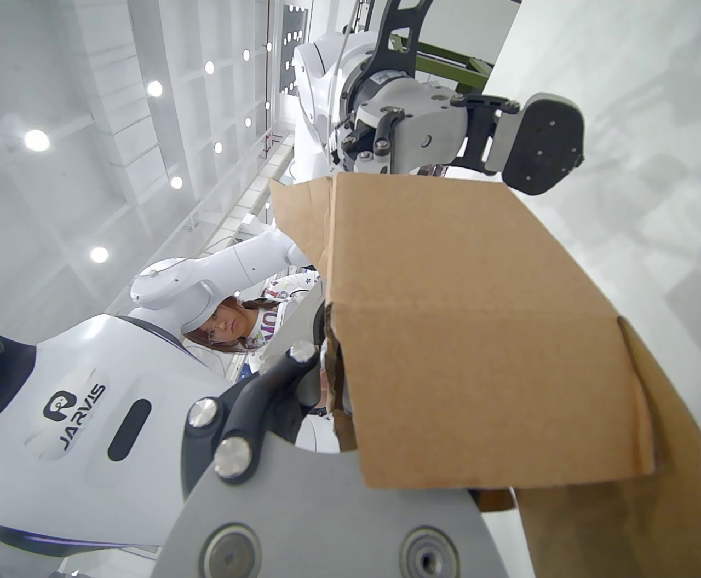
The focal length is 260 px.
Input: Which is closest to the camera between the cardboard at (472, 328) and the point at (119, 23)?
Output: Of the cardboard at (472, 328) and the point at (119, 23), the shallower in depth is the cardboard at (472, 328).
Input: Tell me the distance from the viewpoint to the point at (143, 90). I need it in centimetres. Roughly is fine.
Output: In camera coordinates, the point at (143, 90) has a depth of 369 centimetres.
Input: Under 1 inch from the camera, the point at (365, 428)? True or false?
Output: false
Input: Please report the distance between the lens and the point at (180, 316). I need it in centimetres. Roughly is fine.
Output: The depth of the point at (180, 316) is 46 centimetres.
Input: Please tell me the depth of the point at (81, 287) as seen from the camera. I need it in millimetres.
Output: The point at (81, 287) appears at a camera distance of 3522 millimetres.
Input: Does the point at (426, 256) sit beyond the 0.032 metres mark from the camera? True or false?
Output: true
